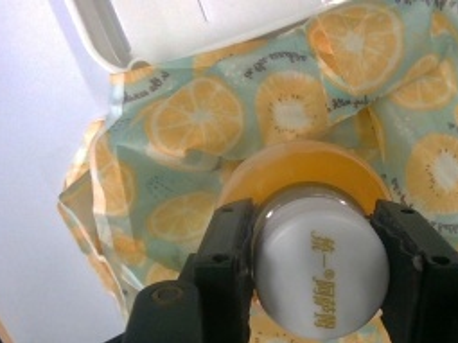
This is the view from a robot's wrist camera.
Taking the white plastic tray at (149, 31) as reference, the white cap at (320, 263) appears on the right side in the photo.
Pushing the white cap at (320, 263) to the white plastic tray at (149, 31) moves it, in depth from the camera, farther
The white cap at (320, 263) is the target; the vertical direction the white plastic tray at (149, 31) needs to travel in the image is down.
